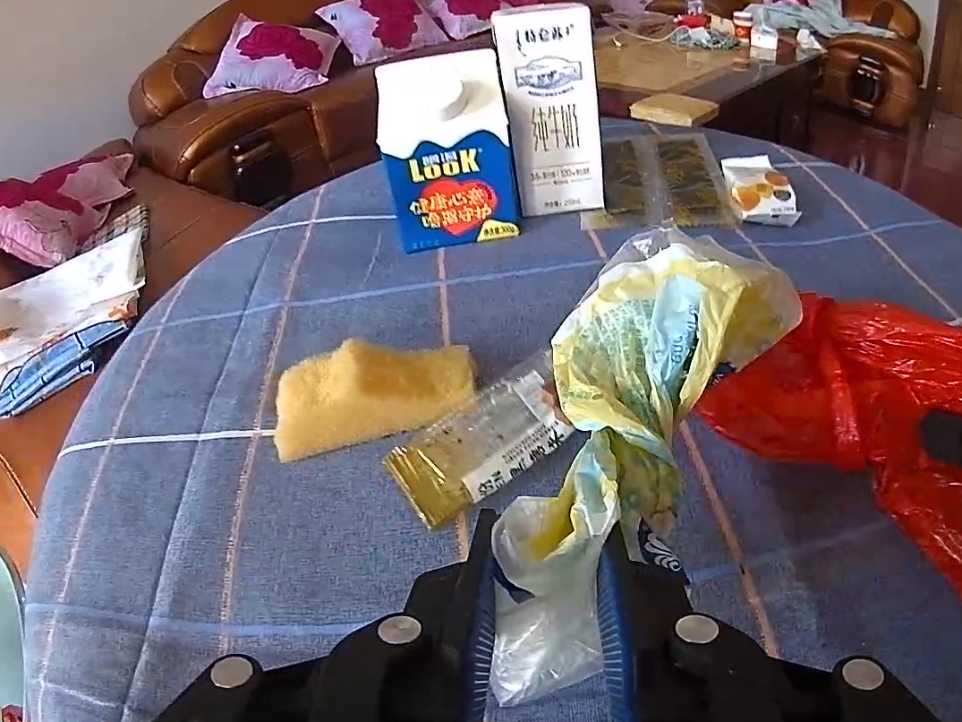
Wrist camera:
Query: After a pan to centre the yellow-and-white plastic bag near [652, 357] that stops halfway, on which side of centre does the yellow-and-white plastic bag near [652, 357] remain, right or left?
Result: right
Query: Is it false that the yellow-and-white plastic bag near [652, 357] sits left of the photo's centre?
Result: yes
